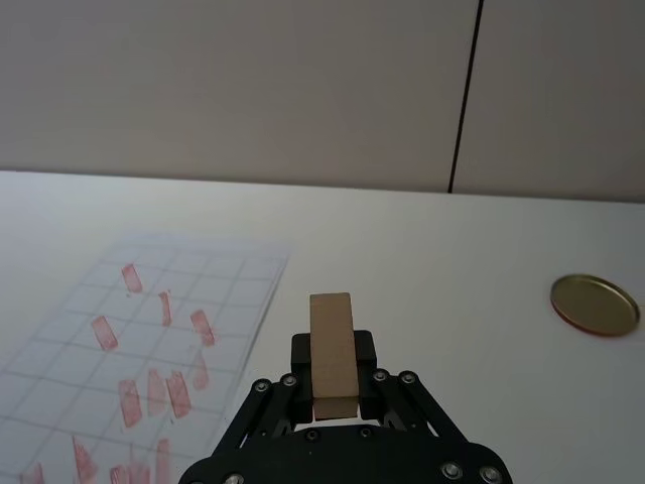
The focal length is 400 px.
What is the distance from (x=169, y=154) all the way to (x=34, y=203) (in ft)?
0.581

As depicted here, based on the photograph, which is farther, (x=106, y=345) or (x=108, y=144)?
(x=108, y=144)

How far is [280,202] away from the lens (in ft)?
1.482

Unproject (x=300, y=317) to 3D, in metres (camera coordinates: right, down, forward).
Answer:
(-0.019, 0.064, 0.339)

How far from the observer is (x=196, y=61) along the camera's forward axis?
1.305 feet

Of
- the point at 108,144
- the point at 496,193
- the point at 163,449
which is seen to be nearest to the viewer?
the point at 163,449

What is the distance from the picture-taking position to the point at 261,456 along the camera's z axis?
0.339 feet

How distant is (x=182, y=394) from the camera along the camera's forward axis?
0.971 ft

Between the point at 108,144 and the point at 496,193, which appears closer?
the point at 496,193

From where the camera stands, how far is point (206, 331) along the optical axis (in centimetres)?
33.6

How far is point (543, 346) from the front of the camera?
29.7cm

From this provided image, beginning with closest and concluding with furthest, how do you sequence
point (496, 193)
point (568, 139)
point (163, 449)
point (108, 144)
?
point (163, 449) < point (568, 139) < point (496, 193) < point (108, 144)

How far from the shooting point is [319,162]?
448 millimetres

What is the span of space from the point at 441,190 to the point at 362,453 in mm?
374

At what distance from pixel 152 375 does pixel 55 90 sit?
361mm

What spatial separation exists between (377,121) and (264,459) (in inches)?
13.96

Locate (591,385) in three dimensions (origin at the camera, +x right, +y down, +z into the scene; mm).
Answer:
(185, 99, 272)

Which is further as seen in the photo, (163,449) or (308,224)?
(308,224)

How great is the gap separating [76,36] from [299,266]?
333 mm

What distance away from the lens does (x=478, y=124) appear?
38.1cm

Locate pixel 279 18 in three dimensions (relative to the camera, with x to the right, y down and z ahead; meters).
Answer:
(-0.039, -0.202, 0.356)

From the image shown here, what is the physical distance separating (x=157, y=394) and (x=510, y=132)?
38.6cm

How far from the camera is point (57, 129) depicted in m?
0.490
